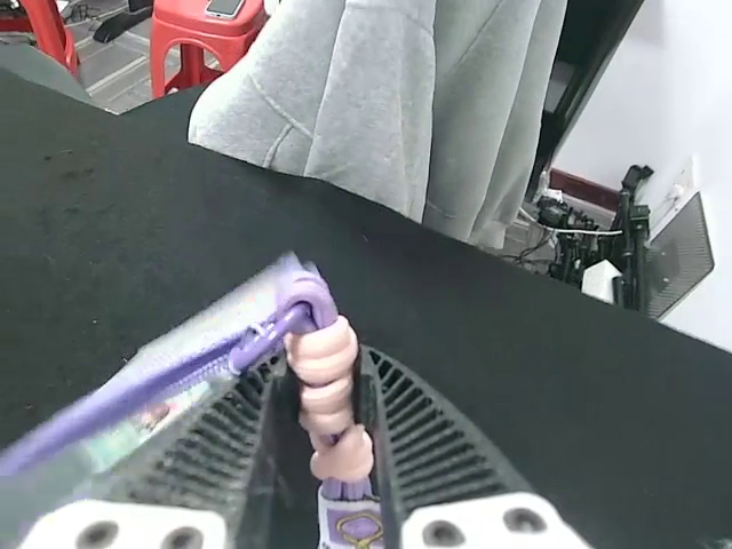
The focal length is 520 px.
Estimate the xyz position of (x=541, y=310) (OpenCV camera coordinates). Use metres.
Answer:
(0.150, 0.034, 0.429)

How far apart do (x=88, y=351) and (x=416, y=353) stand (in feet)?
0.738

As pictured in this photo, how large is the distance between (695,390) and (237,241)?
1.247 ft

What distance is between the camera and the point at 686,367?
0.416 meters

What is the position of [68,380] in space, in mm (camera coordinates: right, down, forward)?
(-185, 70, 330)

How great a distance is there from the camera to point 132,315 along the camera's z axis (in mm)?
366

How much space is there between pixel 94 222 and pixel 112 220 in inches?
0.53

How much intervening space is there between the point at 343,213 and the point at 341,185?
5.5 centimetres

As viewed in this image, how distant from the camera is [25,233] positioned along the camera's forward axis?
398 mm

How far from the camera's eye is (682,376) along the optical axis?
16.12 inches

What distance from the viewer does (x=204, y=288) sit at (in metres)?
0.390

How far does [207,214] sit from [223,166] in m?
0.063

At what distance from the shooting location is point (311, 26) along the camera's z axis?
16.39 inches

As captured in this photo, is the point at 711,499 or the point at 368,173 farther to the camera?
the point at 368,173

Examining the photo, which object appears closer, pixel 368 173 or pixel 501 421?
pixel 501 421

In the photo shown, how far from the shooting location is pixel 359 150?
1.578 feet

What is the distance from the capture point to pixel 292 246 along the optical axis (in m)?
0.430

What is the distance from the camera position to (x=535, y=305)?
432 millimetres

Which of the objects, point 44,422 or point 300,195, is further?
point 300,195

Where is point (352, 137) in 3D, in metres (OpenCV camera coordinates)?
(-0.007, -0.120, 0.472)

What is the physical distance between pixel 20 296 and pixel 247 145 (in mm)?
233
